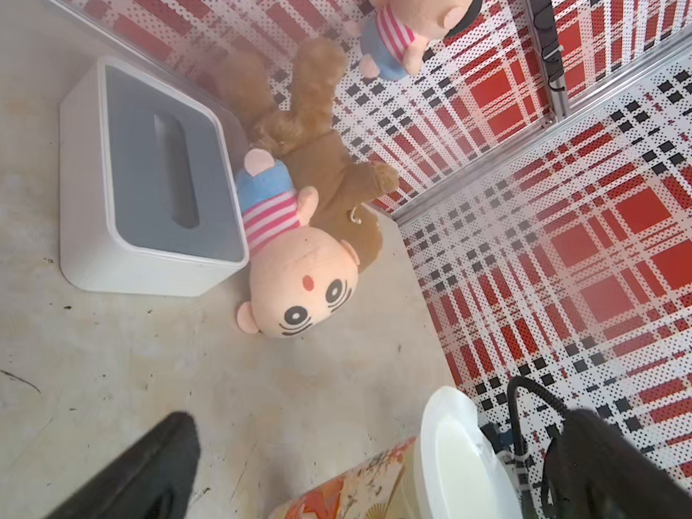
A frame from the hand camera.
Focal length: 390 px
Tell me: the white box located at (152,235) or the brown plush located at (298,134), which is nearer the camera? white box
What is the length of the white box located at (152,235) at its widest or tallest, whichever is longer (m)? 0.190
